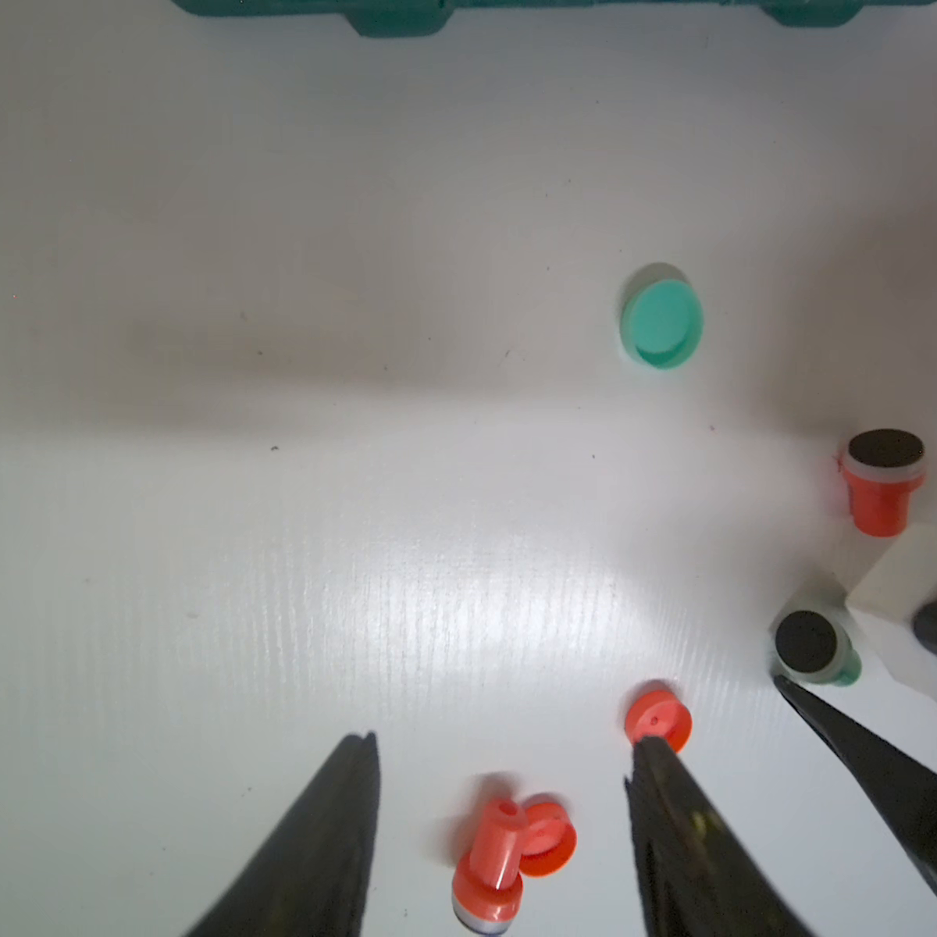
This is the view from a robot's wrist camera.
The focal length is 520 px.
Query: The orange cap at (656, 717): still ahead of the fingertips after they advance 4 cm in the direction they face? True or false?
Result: True.
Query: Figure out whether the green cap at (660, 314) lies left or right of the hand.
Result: Right.
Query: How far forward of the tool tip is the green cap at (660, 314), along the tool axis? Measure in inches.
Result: 4.4 in.
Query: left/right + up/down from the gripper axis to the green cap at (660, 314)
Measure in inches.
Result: Right: 2.0 in, up: 2.1 in.
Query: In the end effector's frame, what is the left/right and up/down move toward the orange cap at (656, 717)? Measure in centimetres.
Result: Right: 6.1 cm, down: 9.2 cm.
